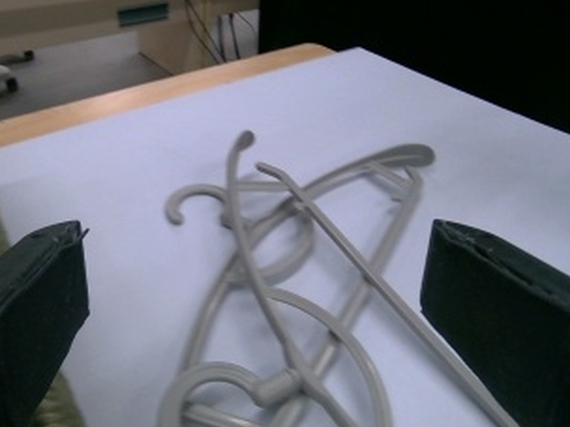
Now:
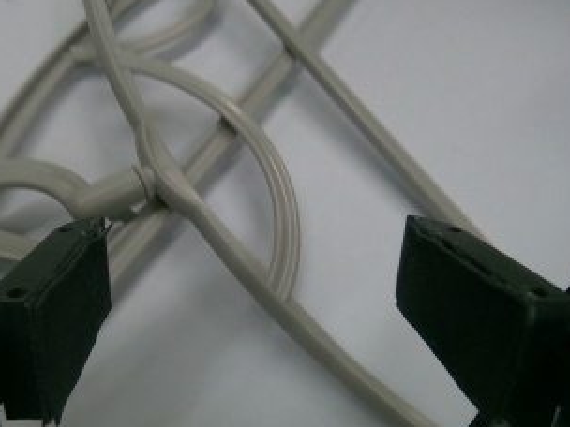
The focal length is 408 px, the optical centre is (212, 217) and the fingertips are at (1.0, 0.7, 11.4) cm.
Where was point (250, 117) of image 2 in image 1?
[346, 328]
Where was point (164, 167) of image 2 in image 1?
[303, 369]
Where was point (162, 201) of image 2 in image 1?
[302, 391]
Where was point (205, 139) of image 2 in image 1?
[320, 345]
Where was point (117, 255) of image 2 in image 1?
out of view
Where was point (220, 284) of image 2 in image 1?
out of view
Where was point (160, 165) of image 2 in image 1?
[301, 368]
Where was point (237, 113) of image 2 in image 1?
[340, 328]
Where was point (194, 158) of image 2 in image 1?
[316, 359]
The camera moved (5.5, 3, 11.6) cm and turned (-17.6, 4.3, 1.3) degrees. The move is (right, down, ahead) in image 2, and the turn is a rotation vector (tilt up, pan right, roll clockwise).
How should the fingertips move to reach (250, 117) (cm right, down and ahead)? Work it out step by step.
Same point in image 1: (346, 328)
Lens distortion: small
Without the rotation = (346, 328) rotated by (17.6, -4.3, -1.3) degrees = (310, 197)
Disparity in y = 197 - 117 = 80 px
Pixels from centre = 197 - 217 = -20 px
Depth = (focal length * move down - pixels from centre * move ahead) / disparity = (408 * 3 - (-20) * 11.6) / 80 = (1224 - (-232)) / 80 = 1456 / 80 = 18.2 cm
Right of the camera = (x - centre x) * depth / focal length = (250 - 212) * 18.2 / 408 = 1.7 cm
Down from the camera = (y - centre y) * depth / focal length = (117 - 217) * 18.2 / 408 = -4.5 cm
Offset = (right, down, depth) - fingertips = (1.7, -4.5, 18.2) - (1.0, 0.7, 11.4) = (0.7, -5.2, 6.8) cm
Would closing now pinch that exact spot? no
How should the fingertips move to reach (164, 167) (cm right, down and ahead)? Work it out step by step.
Same point in image 1: (303, 369)
Lens distortion: small
Without the rotation = (303, 369) rotated by (17.6, -4.3, -1.3) degrees = (268, 235)
Disparity in x = 268 - 164 = 104 px
Pixels from centre = 268 - 212 = 56 px
Depth = (focal length * move right - pixels from centre * move ahead) / disparity = (408 * 5.5 - 56 * 11.6) / 104 = (2244 - 649.6) / 104 = 1594.4 / 104 = 15.3 cm
Right of the camera = (x - centre x) * depth / focal length = (164 - 212) * 15.3 / 408 = -1.8 cm
Down from the camera = (y - centre y) * depth / focal length = (167 - 217) * 15.3 / 408 = -1.9 cm
Offset = (right, down, depth) - fingertips = (-1.8, -1.9, 15.3) - (1.0, 0.7, 11.4) = (-2.8, -2.6, 3.9) cm
Would closing now pinch that exact spot? no
